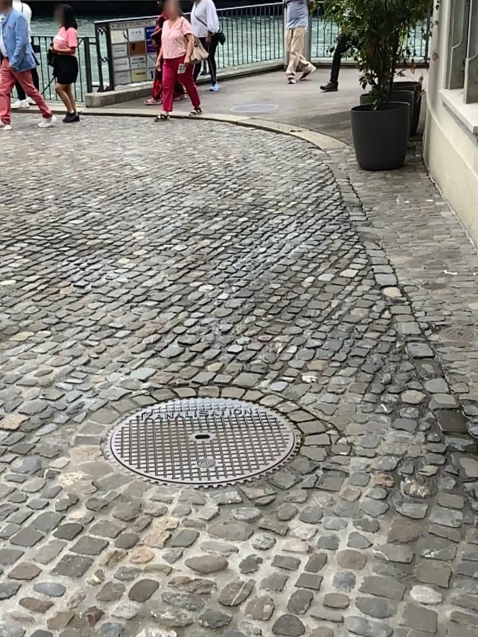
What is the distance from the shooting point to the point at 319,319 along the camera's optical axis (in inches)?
176

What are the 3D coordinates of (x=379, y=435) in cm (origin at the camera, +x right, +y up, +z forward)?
(52, -43, 337)

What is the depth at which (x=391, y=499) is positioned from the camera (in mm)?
2956

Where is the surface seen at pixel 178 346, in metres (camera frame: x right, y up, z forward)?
(-0.28, -0.13, 4.19)

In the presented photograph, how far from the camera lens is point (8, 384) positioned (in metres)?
3.81

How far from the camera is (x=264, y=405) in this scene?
362cm

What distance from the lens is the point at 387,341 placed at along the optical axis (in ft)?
13.7

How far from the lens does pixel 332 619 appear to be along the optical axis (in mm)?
2381

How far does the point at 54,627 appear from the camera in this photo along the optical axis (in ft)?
7.66

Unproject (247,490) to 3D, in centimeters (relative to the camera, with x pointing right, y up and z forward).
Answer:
(3, -57, 302)

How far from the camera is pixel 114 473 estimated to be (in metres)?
3.12

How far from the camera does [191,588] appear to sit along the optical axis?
2.50 m
